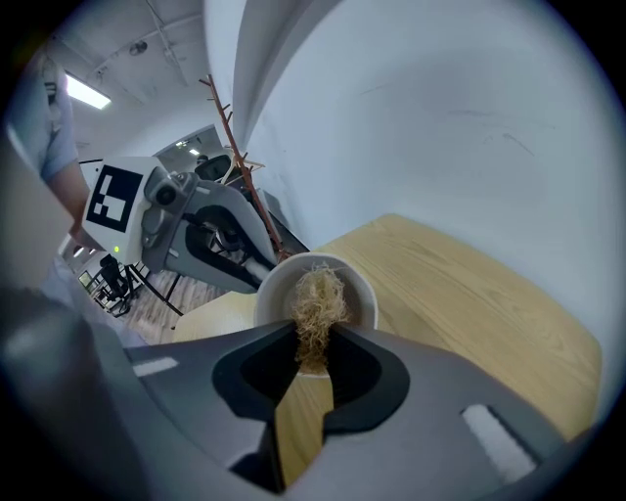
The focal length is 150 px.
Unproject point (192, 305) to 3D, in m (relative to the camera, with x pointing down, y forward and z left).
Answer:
(0.671, 1.339, 1.393)

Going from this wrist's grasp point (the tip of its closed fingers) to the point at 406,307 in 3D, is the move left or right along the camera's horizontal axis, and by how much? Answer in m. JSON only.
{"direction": "right", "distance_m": 0.136}

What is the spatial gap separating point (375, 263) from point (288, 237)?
153.2 centimetres

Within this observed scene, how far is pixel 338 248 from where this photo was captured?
1.047 feet

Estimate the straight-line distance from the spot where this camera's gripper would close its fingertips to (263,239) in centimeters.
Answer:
7.5

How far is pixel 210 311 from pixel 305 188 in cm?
75.2

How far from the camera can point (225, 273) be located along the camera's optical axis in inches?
4.67

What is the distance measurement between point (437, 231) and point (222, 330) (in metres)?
0.483

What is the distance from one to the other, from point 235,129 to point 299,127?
1437mm

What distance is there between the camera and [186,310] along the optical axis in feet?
4.265

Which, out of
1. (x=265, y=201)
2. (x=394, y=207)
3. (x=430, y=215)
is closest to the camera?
(x=430, y=215)

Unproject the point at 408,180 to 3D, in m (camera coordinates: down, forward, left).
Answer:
(-0.155, 0.292, -0.218)

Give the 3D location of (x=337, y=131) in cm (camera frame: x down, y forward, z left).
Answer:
(-35.9, 38.8, -7.3)

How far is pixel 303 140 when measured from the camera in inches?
22.52

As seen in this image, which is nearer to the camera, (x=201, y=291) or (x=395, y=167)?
(x=395, y=167)

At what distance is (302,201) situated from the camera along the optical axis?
0.949 metres

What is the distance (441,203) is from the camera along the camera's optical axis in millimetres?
247

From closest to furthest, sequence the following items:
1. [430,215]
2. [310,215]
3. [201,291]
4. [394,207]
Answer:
[430,215] → [394,207] → [310,215] → [201,291]

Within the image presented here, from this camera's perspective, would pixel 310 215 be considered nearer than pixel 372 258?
No

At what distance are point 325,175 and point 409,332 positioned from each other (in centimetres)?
59.9

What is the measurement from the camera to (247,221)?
0.125 metres

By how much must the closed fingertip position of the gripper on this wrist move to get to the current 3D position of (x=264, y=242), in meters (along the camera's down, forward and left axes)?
(-0.057, 0.023, 0.038)

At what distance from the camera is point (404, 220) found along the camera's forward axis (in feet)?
1.109

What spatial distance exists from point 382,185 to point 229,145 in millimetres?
1044

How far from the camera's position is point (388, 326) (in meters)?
0.168

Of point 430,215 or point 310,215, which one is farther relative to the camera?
point 310,215

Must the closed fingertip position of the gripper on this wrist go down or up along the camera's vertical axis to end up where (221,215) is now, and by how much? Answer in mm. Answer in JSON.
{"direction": "up", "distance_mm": 83}
